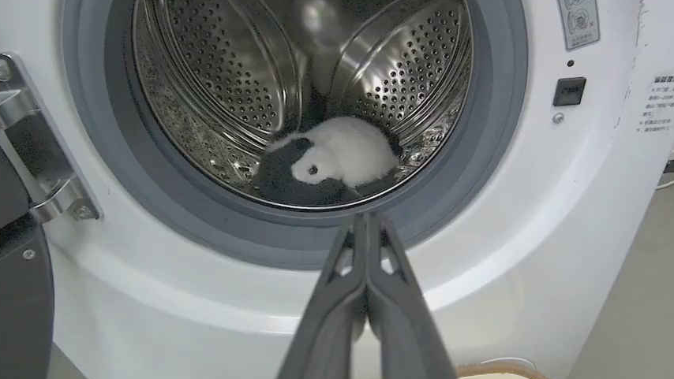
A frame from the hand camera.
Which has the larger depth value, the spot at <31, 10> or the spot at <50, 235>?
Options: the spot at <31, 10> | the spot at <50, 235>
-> the spot at <50, 235>
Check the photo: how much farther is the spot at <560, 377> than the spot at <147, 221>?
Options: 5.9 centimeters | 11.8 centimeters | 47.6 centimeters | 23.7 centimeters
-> 11.8 centimeters
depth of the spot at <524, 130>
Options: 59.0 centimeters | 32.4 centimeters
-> 32.4 centimeters
